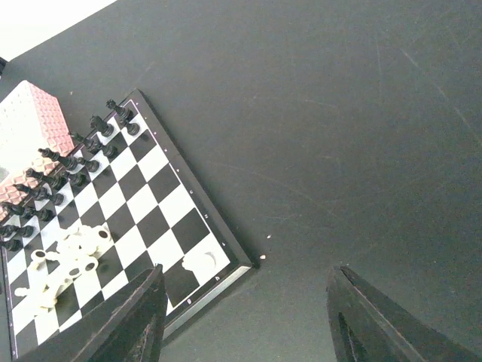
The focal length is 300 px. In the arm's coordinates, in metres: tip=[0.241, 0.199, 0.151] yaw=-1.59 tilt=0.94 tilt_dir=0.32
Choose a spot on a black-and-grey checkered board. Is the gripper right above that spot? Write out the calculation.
Black-and-grey checkered board: at (136, 195)
Spot straight below the gripper: (326, 298)
Offset right in the image ≈ -0.182 m
Offset up in the image ≈ 0.103 m
Image right, in the arm's axes = (cos(yaw), sin(yaw)) = (cos(-1.59), sin(-1.59)) = (-0.019, -1.000)
Image up, in the arm's axes = (-sin(yaw), cos(yaw)) = (1.000, -0.019)
Move = offset right × image right + offset up × image up = -0.182 × (-0.019, -1.000) + 0.103 × (1.000, -0.019) = (0.106, 0.180) m
New position = tip + move = (0.241, 0.199) + (0.106, 0.180) = (0.347, 0.379) m
Length of the move = √(0.106² + 0.180²) = 0.209 m
Lined up (within 0.02 m)? 0.209 ≥ 0.02, so no
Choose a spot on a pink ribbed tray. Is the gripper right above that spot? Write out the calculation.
Pink ribbed tray: at (34, 112)
Spot straight below the gripper: (326, 298)
Offset right in the image ≈ -0.364 m
Offset up in the image ≈ 0.243 m
Image right, in the arm's axes = (cos(yaw), sin(yaw)) = (cos(-1.59), sin(-1.59)) = (-0.019, -1.000)
Image up, in the arm's axes = (-sin(yaw), cos(yaw)) = (1.000, -0.019)
Move = offset right × image right + offset up × image up = -0.364 × (-0.019, -1.000) + 0.243 × (1.000, -0.019) = (0.250, 0.359) m
New position = tip + move = (0.241, 0.199) + (0.250, 0.359) = (0.491, 0.558) m
Length of the move = √(0.250² + 0.359²) = 0.437 m
Lined up (within 0.02 m)? 0.437 ≥ 0.02, so no
